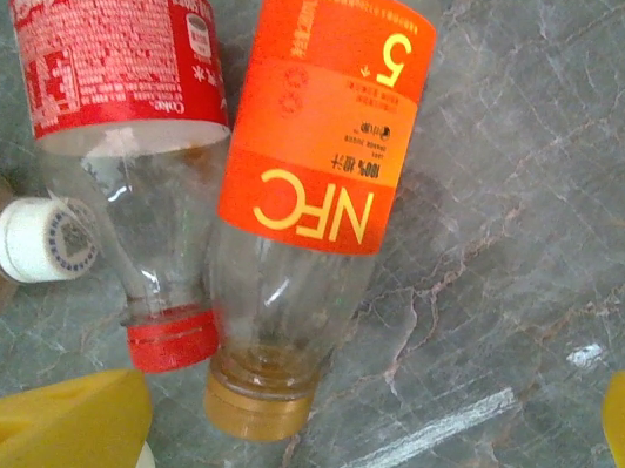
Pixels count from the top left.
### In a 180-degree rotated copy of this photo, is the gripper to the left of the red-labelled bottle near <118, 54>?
Yes

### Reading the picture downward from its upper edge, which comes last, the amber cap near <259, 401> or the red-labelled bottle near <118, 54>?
The amber cap

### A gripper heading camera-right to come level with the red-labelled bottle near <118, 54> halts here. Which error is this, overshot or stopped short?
Overshot

